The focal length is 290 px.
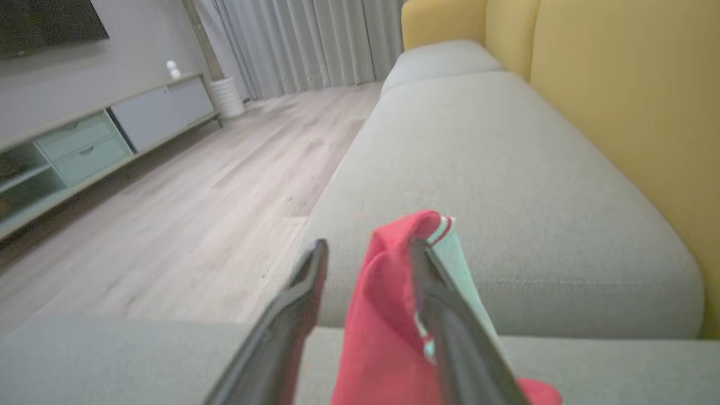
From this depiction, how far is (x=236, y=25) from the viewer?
3.317 meters

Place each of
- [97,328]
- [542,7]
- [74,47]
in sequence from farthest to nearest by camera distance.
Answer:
[74,47] → [542,7] → [97,328]

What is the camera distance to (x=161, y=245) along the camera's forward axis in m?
1.218

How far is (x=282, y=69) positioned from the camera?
3.510 m

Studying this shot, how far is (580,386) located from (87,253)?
177.8cm

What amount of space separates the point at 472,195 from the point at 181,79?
2.664m

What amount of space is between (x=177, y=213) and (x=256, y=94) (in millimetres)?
2673

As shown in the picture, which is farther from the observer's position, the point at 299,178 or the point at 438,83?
the point at 299,178

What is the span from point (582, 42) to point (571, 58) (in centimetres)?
6.7

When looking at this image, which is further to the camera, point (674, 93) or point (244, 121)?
point (244, 121)

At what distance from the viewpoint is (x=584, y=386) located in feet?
0.664

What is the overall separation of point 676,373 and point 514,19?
1540 mm

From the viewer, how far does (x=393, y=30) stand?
3066 mm

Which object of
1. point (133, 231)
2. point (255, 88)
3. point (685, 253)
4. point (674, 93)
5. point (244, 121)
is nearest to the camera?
point (685, 253)

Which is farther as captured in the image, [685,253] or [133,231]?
[133,231]

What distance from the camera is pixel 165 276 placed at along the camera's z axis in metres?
1.030

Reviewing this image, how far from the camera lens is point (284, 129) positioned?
92.83 inches

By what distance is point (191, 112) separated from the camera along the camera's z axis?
245.1 cm

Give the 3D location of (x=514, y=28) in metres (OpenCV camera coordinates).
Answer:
(0.688, -0.777, 1.310)

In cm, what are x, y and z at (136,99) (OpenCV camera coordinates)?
(-150.8, -69.6, 197.9)

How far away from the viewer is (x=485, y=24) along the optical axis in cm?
207.7

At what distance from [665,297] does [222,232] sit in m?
1.291

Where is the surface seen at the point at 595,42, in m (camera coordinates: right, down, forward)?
(0.528, -0.361, 0.643)
